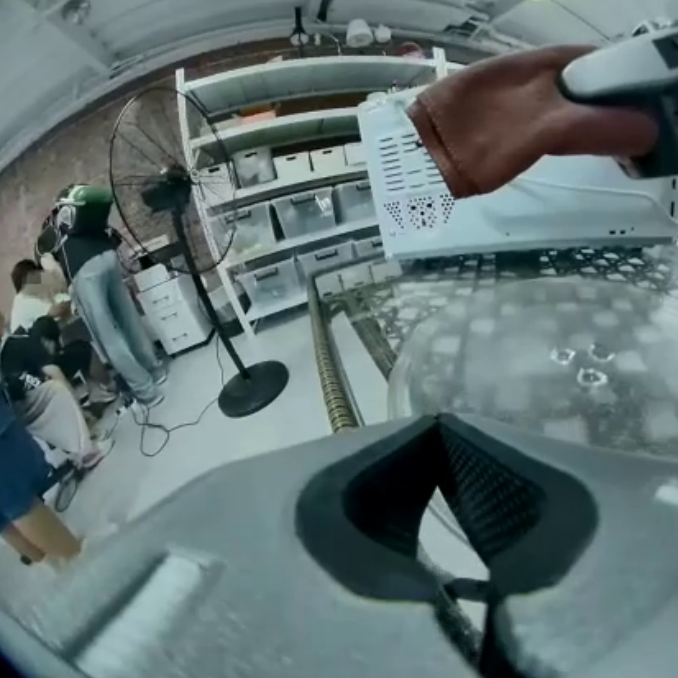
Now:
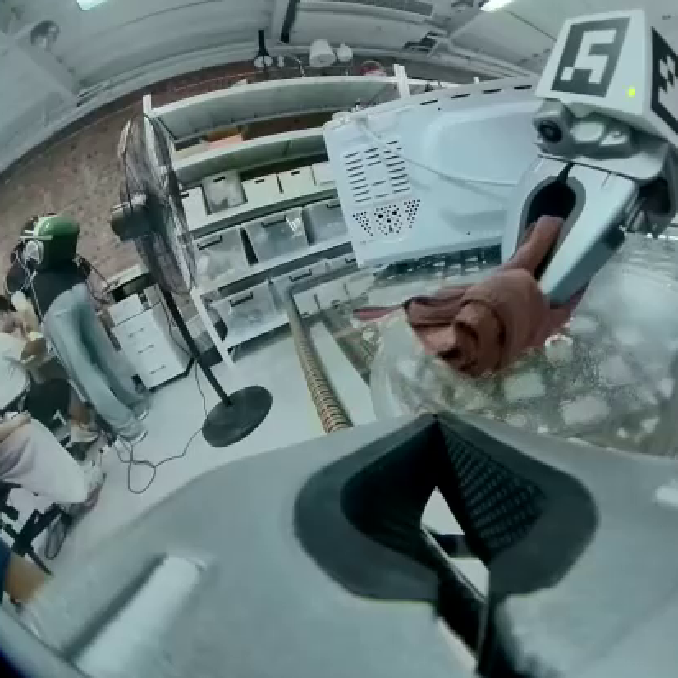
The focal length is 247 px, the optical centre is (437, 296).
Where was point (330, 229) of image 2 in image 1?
[359, 210]
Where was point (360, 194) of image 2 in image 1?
[393, 183]
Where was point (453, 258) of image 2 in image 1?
[488, 259]
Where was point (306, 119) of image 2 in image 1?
[340, 98]
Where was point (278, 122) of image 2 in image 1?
[312, 100]
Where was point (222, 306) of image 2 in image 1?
[247, 279]
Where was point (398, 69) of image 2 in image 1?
[437, 53]
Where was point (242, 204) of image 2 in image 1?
[272, 180]
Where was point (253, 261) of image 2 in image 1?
[280, 238]
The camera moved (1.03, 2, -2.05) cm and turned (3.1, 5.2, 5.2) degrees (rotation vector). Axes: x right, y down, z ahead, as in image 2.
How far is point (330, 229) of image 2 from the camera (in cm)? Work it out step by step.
Same point in image 1: (359, 210)
Lens distortion: small
Without the rotation = (359, 210) rotated by (-3.1, -5.2, -5.2) degrees = (328, 231)
Parallax in x = 328 - 330 = -2 px, too small to triangulate
Estimated depth ≈ 178.7 cm
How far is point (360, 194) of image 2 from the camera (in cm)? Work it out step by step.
Same point in image 1: (393, 183)
Lens distortion: small
Without the rotation = (393, 183) rotated by (-3.1, -5.2, -5.2) degrees = (361, 202)
Parallax in y = 202 - 194 = 8 px, too small to triangulate
Estimated depth ≈ 36.3 cm
